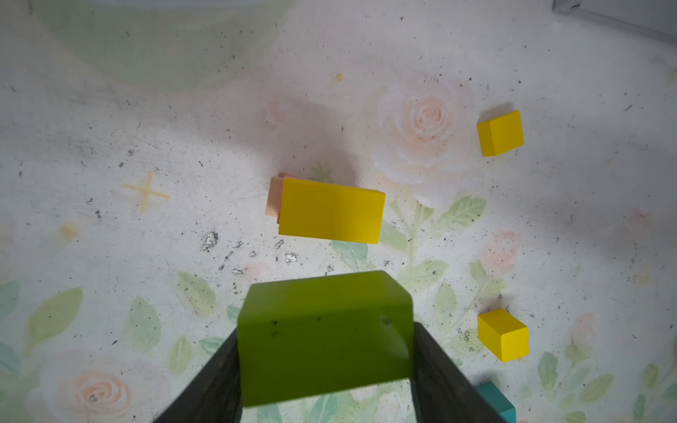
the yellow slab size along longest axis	5.8 cm
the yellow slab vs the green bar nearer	The green bar
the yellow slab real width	3.0 cm
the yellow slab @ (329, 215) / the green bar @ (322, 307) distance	6.1 cm
